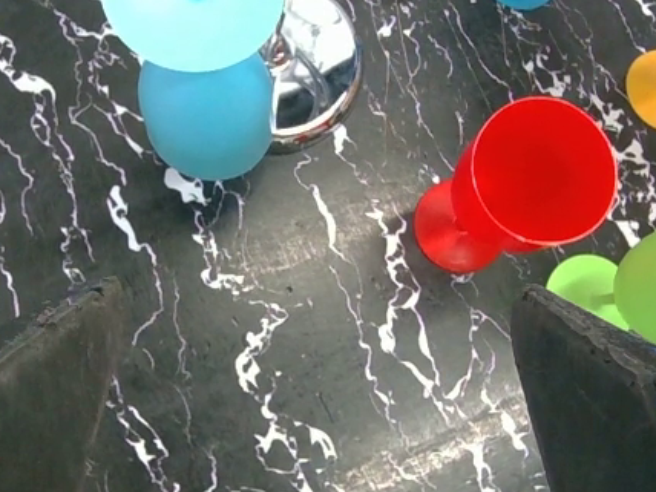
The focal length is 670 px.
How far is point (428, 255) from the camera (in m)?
0.51
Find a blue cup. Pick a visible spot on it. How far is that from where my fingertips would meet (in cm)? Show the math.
Where the fingertips would meet: at (312, 297), depth ≈ 14.9 cm
Blue cup: at (207, 111), depth ≈ 34.8 cm
Ahead = object depth - fingertip depth = 34.8 - 14.9 = 19.9 cm
Right of the fingertips ≈ -5.8 cm
Down from the fingertips ≈ -7.4 cm
Total distance = √(ahead² + right² + down²) = √(19.9² + (-5.8)² + (-7.4)²) = 22.0 cm
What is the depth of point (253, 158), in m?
0.42
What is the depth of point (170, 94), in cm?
34.3
